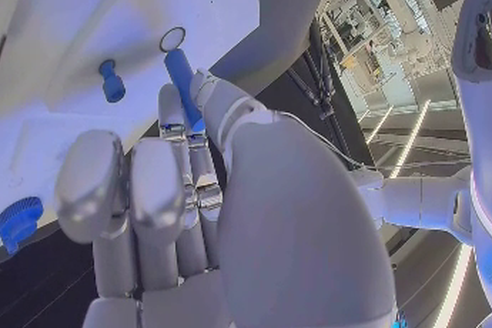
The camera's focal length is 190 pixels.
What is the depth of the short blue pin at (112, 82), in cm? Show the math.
Actual span ≈ 2.4 cm
Edge pixels: (107, 60), (117, 102)
Apparent span = √((117 - 107)² + (102 - 60)²) = 43 px
Depth = focal length · actual span / apparent span = 190 · 2.4 / 43 = 10.6 cm
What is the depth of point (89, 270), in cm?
60.4
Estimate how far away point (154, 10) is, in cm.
10.1
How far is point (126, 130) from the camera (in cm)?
20.0
